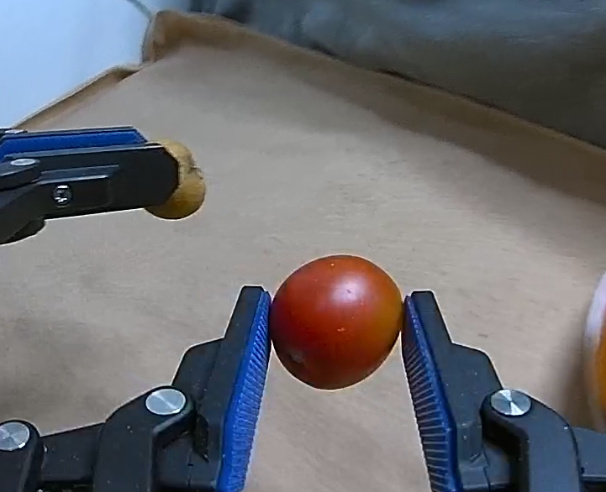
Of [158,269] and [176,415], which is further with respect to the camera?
[158,269]

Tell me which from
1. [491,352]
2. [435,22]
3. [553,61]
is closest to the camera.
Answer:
[491,352]

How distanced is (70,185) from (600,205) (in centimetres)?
25.9

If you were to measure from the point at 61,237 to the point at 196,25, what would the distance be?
228 millimetres

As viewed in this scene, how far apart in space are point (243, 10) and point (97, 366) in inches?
12.76

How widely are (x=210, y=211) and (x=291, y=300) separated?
19.6 cm

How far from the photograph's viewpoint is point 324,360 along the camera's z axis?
0.11 meters

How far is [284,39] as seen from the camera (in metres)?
0.40

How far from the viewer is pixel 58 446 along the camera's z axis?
0.252 ft

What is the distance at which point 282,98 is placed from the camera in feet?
1.21

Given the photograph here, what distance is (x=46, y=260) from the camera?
0.29m

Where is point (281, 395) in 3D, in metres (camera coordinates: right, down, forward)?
(-0.010, 0.066, 0.220)

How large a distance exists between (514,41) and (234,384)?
0.24 meters

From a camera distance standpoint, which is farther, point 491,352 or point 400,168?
point 400,168

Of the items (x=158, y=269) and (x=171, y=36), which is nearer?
(x=158, y=269)

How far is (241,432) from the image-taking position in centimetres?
8.6

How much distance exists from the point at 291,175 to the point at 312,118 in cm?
5.6

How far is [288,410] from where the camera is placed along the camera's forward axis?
215 mm

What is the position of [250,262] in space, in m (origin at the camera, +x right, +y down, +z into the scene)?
(-0.028, 0.009, 0.275)

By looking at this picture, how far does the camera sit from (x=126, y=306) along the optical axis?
264 mm

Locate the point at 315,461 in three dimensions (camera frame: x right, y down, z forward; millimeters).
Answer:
(4, 88, 197)

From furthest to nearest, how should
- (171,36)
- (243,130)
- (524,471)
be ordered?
(171,36)
(243,130)
(524,471)

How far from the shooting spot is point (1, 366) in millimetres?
242
